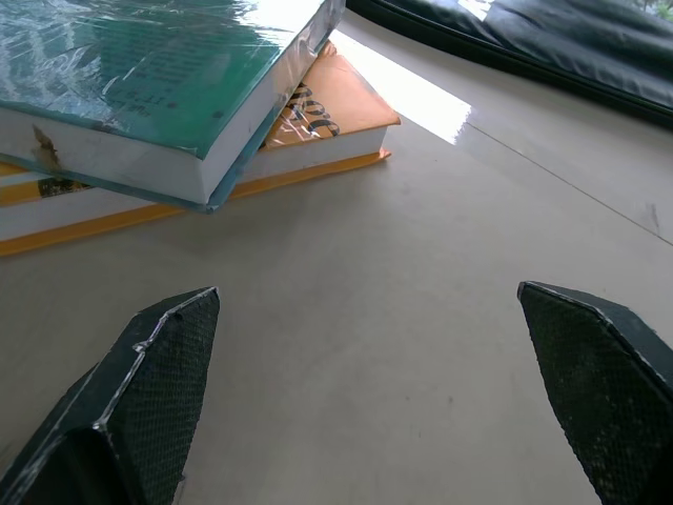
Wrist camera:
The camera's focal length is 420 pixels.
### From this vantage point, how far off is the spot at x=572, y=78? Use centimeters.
About 40.5cm.

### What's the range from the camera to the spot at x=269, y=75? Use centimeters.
The depth is 18.3cm.

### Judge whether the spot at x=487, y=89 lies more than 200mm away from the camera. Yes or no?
Yes

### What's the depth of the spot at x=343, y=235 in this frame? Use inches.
8.0in from the camera.

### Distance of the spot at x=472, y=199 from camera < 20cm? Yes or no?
No

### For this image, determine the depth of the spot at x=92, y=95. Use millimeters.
Depth: 152mm.

